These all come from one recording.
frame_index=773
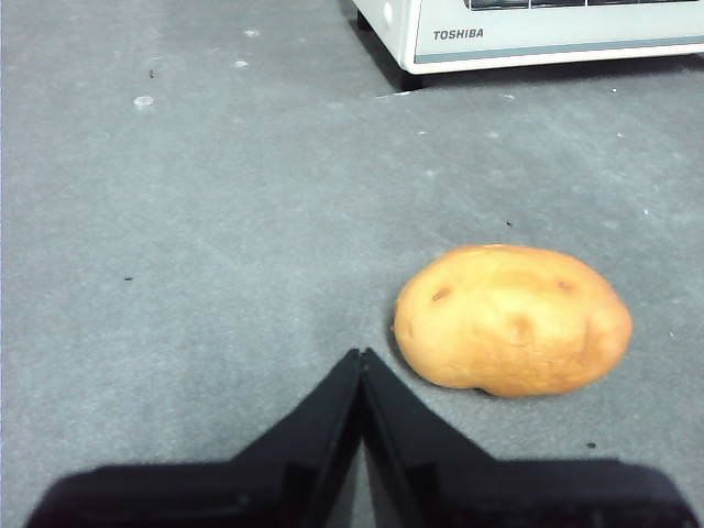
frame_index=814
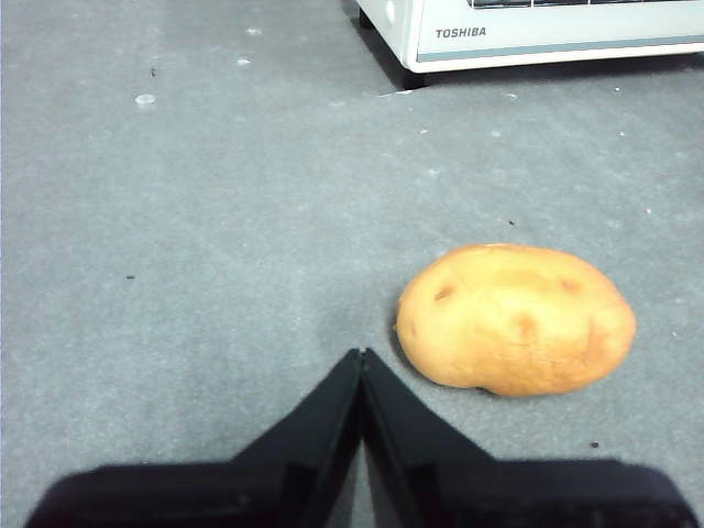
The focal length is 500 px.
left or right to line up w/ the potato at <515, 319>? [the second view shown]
right
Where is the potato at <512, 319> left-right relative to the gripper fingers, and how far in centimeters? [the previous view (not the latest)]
5.6 cm right
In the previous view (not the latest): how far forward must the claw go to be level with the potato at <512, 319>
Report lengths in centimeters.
6.4 cm
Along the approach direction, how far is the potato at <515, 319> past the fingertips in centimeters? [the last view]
6.4 cm
